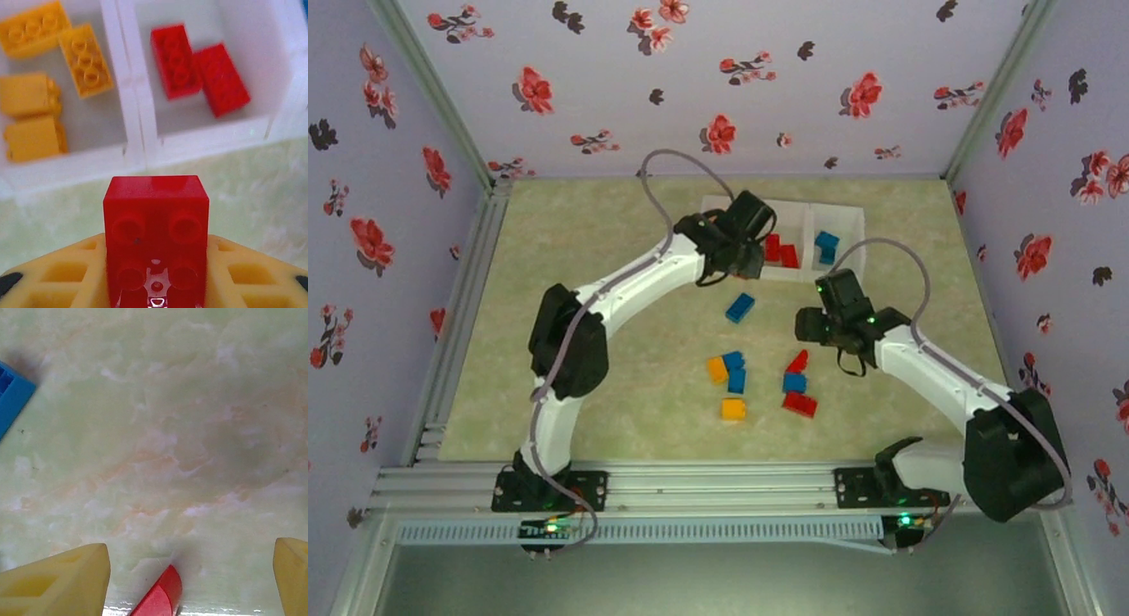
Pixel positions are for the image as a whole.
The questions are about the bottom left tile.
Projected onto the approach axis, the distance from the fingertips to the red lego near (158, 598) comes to 2.5 centimetres.
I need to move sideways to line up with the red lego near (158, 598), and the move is 1.5 centimetres to the left.
